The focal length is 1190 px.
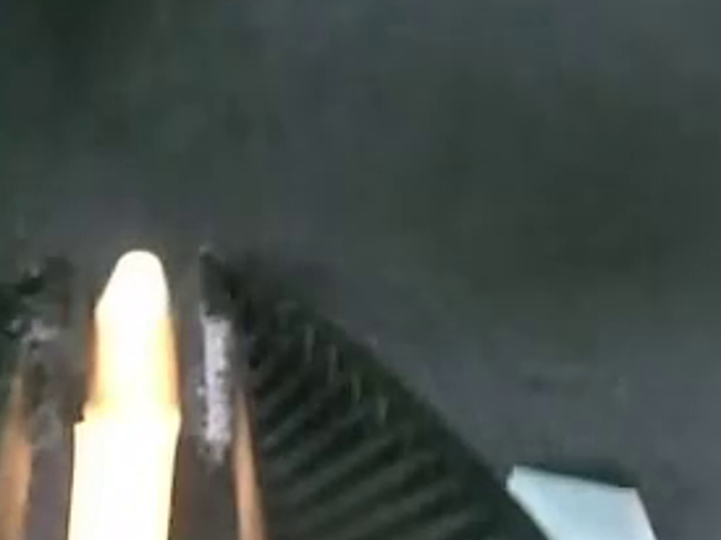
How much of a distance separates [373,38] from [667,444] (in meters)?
0.067

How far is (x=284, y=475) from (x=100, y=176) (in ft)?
0.144

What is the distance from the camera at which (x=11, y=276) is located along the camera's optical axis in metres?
0.135

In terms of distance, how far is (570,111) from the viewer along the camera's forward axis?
5.06 inches

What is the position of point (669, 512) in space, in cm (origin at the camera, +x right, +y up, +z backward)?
(3.9, -3.0, -16.3)

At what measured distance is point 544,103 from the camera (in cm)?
12.8

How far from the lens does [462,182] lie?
0.133 m

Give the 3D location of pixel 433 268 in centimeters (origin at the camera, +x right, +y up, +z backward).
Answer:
(0.8, 0.0, -13.9)

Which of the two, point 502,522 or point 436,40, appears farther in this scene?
point 436,40

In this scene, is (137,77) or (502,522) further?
(137,77)

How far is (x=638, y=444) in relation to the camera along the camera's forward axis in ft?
0.512

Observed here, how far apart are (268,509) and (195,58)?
0.157ft

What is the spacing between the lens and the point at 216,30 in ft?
0.394

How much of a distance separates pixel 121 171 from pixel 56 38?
17 mm

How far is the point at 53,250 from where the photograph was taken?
134mm

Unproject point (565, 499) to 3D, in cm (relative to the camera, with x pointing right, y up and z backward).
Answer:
(2.5, -2.8, -15.6)

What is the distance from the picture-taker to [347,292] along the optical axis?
14.0 cm

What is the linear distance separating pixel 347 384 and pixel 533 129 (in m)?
0.036

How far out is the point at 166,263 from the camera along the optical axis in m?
0.136

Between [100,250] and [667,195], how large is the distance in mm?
63
